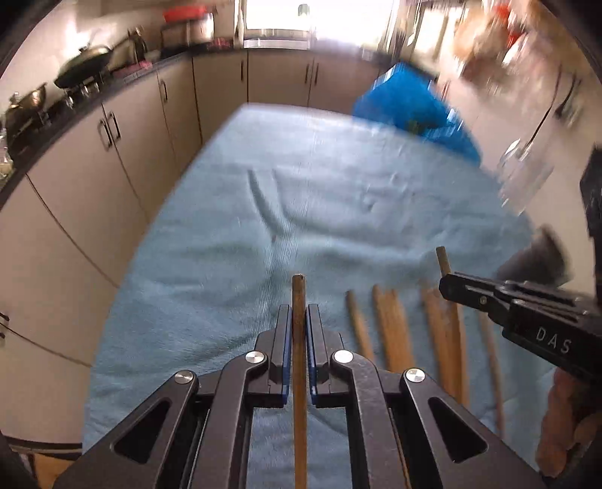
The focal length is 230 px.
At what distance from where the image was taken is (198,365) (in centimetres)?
14.9

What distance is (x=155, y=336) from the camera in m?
0.154

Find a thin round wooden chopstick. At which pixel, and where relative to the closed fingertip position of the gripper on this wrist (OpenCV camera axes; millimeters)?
[298, 301], offset (0, -8, -8)

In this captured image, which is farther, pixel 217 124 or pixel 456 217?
pixel 217 124

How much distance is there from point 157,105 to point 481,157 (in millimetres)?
1396

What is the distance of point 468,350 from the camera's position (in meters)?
0.175

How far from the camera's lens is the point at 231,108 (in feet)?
4.036

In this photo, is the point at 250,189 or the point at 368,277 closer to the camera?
the point at 368,277

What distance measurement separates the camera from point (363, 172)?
12.14 inches

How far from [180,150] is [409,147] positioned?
1306 mm

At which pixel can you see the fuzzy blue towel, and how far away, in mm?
(263, 225), 233 mm

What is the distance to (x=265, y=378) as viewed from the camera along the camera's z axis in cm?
7.3

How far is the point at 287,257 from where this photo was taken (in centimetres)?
21.4

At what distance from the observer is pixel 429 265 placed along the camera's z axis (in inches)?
9.00

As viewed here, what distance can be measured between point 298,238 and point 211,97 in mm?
1449

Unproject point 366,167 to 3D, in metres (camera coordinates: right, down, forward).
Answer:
(0.100, -0.125, 0.317)

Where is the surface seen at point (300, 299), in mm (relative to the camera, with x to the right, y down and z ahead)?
(1, 26, 122)

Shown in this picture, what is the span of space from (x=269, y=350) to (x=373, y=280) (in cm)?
14.9
